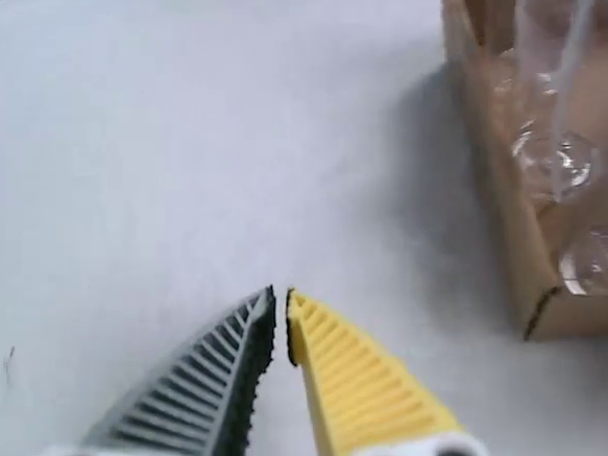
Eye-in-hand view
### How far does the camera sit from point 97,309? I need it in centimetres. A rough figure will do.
23 centimetres

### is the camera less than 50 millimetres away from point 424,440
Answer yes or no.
no

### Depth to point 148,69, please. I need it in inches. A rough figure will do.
13 inches

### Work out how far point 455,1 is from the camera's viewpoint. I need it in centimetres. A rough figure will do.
20 centimetres

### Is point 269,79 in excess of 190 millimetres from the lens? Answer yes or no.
yes

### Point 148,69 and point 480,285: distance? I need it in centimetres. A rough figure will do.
25 centimetres

